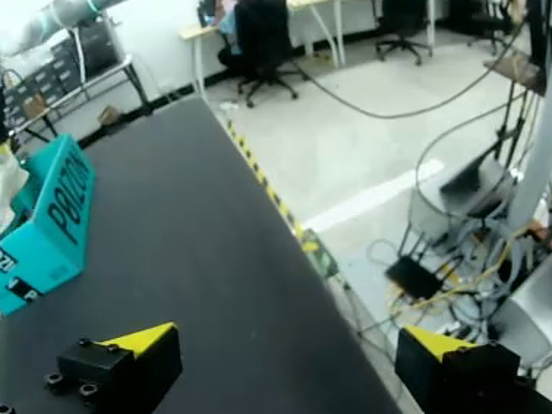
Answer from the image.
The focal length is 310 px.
**Does point (378, 249) sit beyond the 280 cm mark from the camera? (Y/N)**
N

**How much farther from the camera is point (128, 49) than point (413, 123) in cm?**
Around 59.0 cm deeper.

**Find the distance between the shoebox near (43, 226) and the camera. Answer in cm.**
Looks like 44.3 cm.

